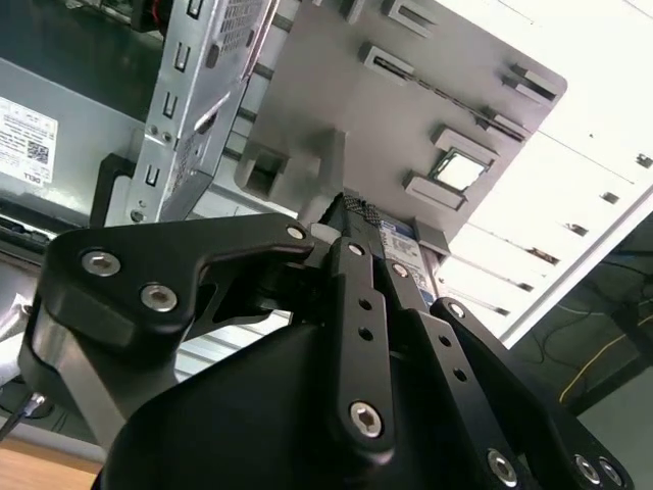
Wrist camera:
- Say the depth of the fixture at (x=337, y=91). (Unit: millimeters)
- The depth is 332 millimetres.
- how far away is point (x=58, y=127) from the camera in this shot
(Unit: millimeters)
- The camera is 201 millimetres from point (x=58, y=127).
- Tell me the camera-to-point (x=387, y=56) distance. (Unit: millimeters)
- The depth is 295 millimetres.
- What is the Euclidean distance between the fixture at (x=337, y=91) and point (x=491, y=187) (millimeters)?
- About 165 millimetres.
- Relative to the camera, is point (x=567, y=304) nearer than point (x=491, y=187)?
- No.
